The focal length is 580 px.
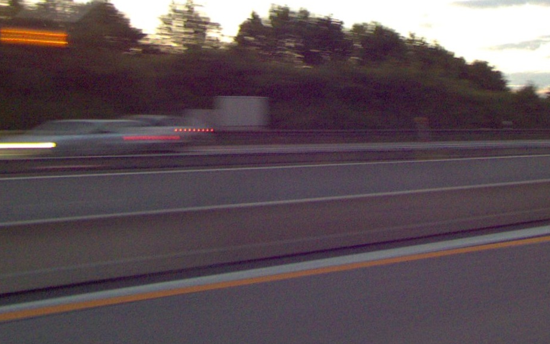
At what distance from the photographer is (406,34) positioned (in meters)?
67.9

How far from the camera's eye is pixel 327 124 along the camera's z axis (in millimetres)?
36250

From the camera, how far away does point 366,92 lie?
39786mm

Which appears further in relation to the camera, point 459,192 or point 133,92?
point 133,92

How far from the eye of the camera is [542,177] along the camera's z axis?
9.27 meters

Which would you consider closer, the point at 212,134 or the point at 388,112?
the point at 212,134

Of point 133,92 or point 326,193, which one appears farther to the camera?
point 133,92

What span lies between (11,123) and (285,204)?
2553cm

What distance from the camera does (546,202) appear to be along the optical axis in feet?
26.4

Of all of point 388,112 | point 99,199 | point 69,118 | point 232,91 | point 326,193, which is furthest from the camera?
point 388,112

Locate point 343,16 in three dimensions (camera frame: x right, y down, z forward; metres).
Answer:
(6.83, -14.99, 57.13)

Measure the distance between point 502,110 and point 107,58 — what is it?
28.3 metres

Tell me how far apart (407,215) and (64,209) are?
375 cm

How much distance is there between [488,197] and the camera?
7.51m

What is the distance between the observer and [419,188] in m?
7.98

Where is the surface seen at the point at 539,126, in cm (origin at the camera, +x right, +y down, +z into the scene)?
(2147, -350, 4606)

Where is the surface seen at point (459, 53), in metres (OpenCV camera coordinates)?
(25.12, -15.50, 77.13)

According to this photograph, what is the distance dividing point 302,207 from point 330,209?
0.36 m

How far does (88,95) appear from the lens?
30.8 metres

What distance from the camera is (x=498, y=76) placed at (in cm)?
7652

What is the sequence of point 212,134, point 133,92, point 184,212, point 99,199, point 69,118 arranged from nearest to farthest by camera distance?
1. point 184,212
2. point 99,199
3. point 212,134
4. point 69,118
5. point 133,92

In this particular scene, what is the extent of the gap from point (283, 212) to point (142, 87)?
28.0 m

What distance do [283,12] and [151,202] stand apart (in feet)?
167
